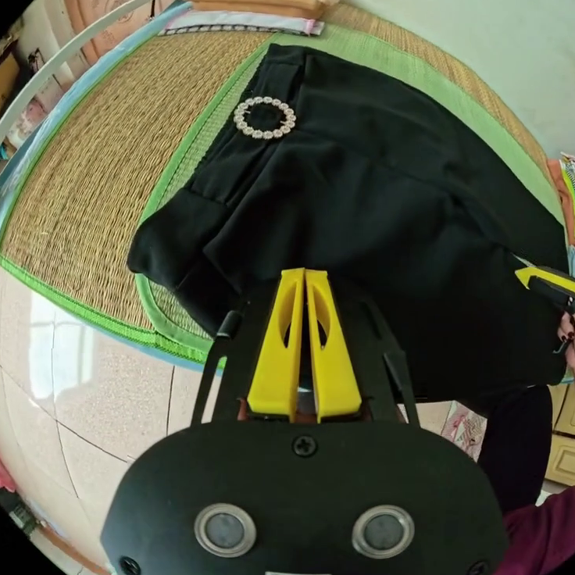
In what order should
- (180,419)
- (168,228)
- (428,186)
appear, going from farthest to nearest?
(180,419) > (428,186) > (168,228)

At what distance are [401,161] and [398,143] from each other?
42 mm

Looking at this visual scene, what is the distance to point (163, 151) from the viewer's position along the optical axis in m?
0.270

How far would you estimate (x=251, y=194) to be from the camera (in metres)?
0.263

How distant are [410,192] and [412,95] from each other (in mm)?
321

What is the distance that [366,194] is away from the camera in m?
0.292

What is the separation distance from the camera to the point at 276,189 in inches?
10.68

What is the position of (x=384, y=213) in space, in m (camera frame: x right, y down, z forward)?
(0.145, -0.111, 0.296)

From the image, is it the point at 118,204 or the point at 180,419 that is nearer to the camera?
the point at 118,204

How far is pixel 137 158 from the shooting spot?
0.858 feet

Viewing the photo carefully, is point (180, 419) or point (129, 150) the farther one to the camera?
point (180, 419)

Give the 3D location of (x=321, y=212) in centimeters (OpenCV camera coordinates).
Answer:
(4.5, -10.0, 28.1)

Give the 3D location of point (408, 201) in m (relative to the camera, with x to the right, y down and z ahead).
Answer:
(0.194, -0.139, 0.304)

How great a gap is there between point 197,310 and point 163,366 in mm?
911

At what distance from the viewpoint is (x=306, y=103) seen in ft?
0.948

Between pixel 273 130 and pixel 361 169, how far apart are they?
0.482 ft

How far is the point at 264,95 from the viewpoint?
0.924 ft

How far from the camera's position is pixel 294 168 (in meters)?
0.278

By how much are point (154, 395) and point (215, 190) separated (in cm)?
107.6

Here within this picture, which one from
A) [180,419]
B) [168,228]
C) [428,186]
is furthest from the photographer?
[180,419]

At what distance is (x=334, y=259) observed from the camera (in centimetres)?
27.9

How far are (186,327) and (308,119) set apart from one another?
1.167 feet

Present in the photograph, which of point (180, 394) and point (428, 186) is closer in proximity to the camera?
point (428, 186)
